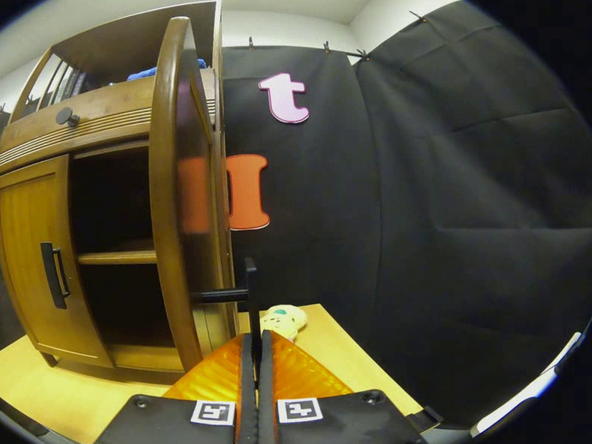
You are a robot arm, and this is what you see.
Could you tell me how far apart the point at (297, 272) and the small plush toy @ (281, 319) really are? 33.1 centimeters
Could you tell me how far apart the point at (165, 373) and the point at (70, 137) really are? 68.5 centimeters
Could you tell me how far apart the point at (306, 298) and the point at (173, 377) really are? 69.0 centimeters
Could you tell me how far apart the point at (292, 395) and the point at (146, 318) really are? 79.8 centimeters
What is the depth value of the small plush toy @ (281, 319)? 70.0 centimeters
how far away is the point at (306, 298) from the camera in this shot 102.5 centimeters
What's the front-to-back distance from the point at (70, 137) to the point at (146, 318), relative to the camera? 35.0 centimeters
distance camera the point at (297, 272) 101.0 centimeters
